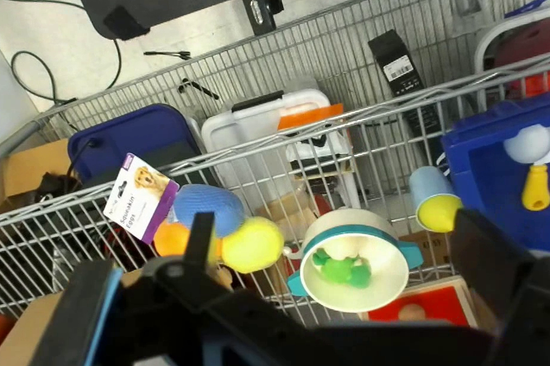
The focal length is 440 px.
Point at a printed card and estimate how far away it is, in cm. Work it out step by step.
Location: (142, 198)
Edges: (114, 184), (167, 214)
Size in pixels = √((167 − 114)² + (214 − 184)²) = 61 px
Actual size ≈ 7.8 cm
Distance from the camera = focal length × actual size / size in pixels = 440 × 7.8 / 61 = 56.3 cm
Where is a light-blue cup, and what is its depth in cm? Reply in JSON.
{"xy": [430, 191], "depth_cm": 44.1}
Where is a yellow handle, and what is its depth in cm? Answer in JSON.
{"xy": [536, 185], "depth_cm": 45.8}
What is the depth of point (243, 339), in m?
0.083
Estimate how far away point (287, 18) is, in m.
1.084
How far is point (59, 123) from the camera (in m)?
1.297
